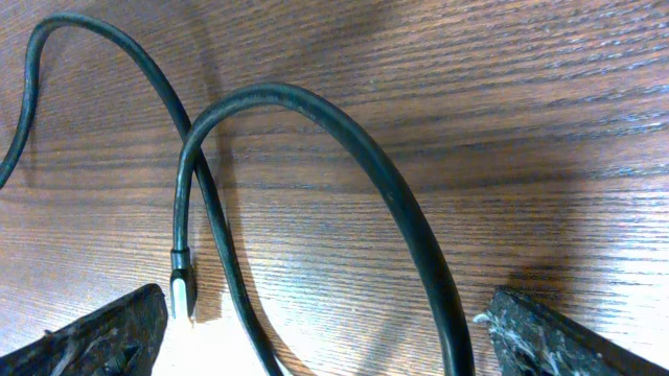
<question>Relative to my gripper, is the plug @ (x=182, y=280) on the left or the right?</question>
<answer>left</answer>
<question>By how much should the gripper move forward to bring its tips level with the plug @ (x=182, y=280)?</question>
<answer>45 millimeters</answer>
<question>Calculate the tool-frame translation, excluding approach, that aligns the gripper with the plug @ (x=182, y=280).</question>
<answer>left: 65 millimeters, down: 28 millimeters</answer>
